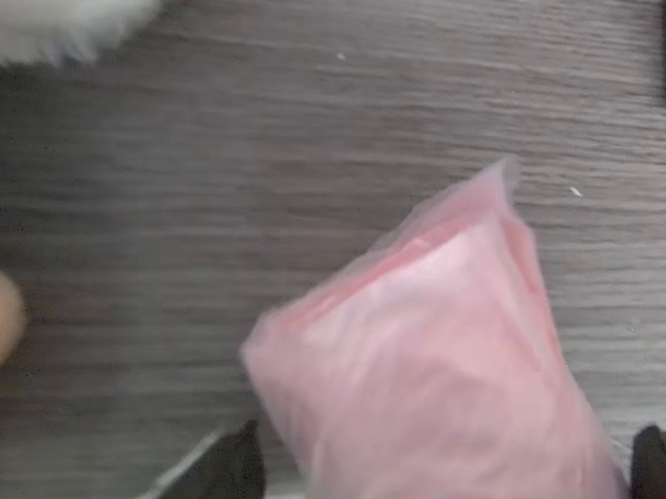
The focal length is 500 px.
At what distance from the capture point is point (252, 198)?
0.116 meters

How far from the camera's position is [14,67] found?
4.50 inches

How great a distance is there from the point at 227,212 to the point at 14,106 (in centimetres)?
4.6

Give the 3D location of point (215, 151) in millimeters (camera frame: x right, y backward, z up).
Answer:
(-25, -116, 21)

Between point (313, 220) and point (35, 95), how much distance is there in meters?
0.061

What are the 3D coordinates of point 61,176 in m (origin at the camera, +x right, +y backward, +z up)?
(-0.054, -0.116, 0.015)

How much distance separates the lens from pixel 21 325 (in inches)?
4.27

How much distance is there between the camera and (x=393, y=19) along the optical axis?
0.115 m

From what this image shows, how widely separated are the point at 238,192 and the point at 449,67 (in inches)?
2.24

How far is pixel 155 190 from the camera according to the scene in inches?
4.56

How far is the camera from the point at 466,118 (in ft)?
0.382

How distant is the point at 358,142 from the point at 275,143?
1.9 cm

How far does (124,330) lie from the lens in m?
0.117

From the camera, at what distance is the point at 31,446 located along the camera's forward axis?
0.118m

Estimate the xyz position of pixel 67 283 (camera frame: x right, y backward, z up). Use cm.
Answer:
(-5.2, -11.7, -0.5)

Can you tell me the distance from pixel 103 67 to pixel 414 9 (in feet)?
0.229

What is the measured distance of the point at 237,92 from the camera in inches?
4.54

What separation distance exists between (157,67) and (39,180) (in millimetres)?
32
